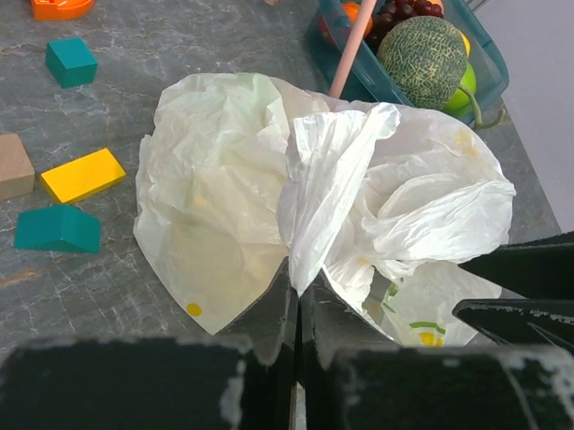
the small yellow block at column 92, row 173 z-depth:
29 centimetres
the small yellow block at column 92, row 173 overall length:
5 centimetres
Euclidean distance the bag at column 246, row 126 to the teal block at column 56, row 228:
14 centimetres
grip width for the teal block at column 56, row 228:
3 centimetres
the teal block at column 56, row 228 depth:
26 centimetres
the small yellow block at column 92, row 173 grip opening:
3 centimetres
